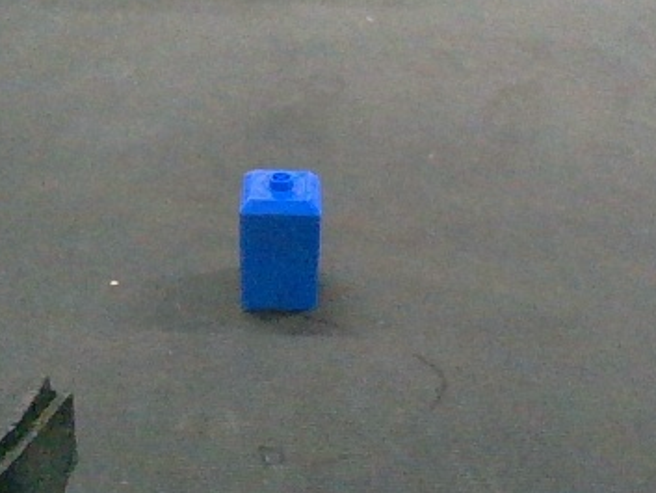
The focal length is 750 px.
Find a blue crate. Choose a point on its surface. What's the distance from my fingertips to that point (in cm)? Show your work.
Where the fingertips would meet: pixel (387, 385), depth ≈ 10.0 cm
Blue crate: pixel (279, 199), depth ≈ 42.2 cm
Ahead = object depth - fingertip depth = 42.2 - 10.0 = 32.2 cm
Right of the fingertips ≈ -3.3 cm
Down from the fingertips ≈ -3.2 cm
Total distance = √(ahead² + right² + down²) = √(32.2² + (-3.3)² + (-3.2)²) = 32.5 cm
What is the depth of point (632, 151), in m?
0.686
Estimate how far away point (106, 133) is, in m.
0.666
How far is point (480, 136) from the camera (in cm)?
69.7
